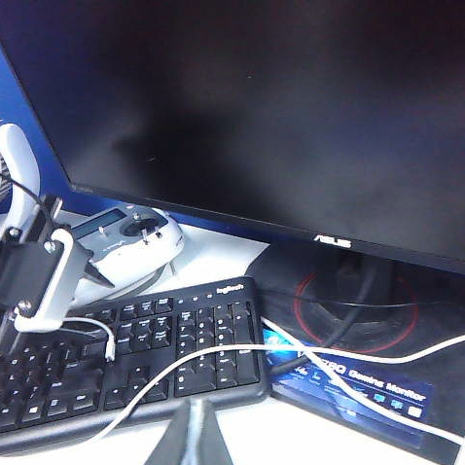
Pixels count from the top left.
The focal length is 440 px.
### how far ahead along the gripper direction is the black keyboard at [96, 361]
9.4 in

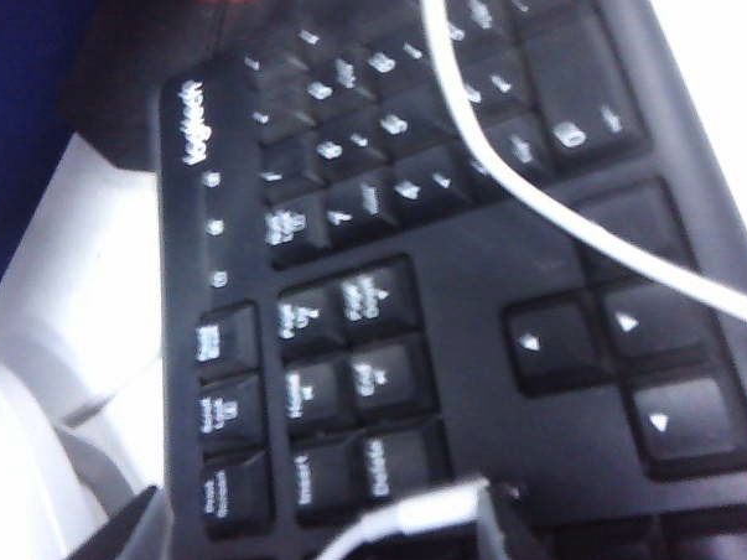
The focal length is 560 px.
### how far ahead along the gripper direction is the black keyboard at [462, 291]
1.8 in

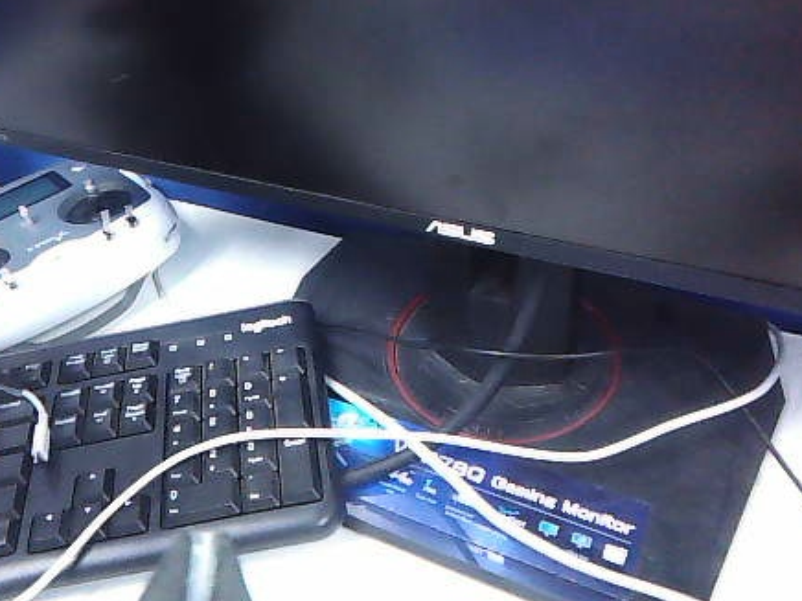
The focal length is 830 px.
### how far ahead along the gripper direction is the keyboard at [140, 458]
9.2 in

